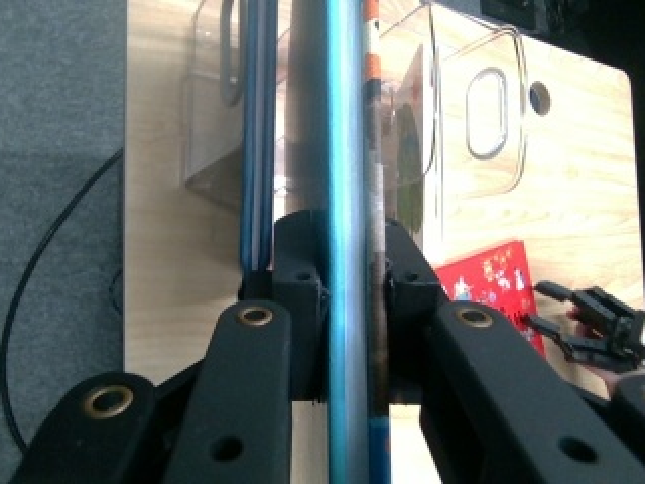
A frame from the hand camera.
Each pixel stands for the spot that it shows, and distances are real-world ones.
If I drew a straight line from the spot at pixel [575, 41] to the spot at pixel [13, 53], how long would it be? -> About 179.3 cm.
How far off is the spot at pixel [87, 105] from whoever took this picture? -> About 90.5 cm.
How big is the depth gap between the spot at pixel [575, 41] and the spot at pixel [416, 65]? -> About 129.0 cm.
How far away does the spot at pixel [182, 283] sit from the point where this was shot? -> About 35.7 cm.
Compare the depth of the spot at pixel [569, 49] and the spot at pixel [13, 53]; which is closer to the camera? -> The spot at pixel [13, 53].
